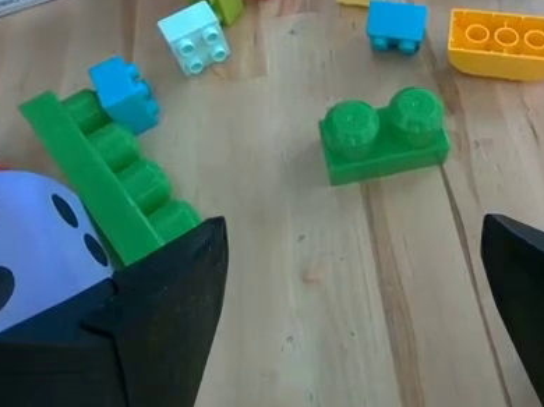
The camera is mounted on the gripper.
How must the green two-stud brick at column 384, row 135 translate in the camera frame (left/right, up/down, forward/back) to arrive where the yellow brick at column 508, row 42 is? -> Right: 74 millimeters, up: 55 millimeters and forward: 29 millimeters
in the photo, which way should the gripper shift sideways to get out of the way of the long green brick at column 109, row 181? -> Right
For the long green brick at column 109, row 181 to reach the yellow brick at column 508, row 42, which vertical direction in the image does it need to move? -> Up
Would the fingertips move past the long green brick at column 109, row 181 with the gripper advancing 260 millimeters? Yes or no? -> Yes
